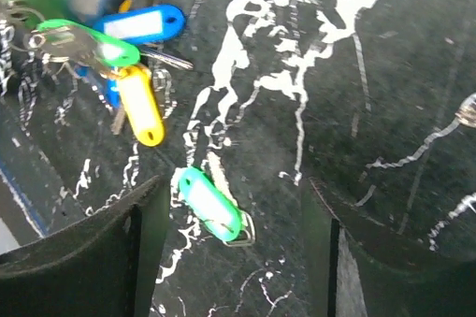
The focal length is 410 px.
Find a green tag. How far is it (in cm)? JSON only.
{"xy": [120, 51], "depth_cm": 21.7}
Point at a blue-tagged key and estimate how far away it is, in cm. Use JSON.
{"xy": [150, 25], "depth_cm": 20.8}
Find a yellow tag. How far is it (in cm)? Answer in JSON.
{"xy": [133, 86], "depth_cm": 23.1}
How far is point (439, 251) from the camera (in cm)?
15.8
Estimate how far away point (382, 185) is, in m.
0.17
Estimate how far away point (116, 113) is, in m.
0.26
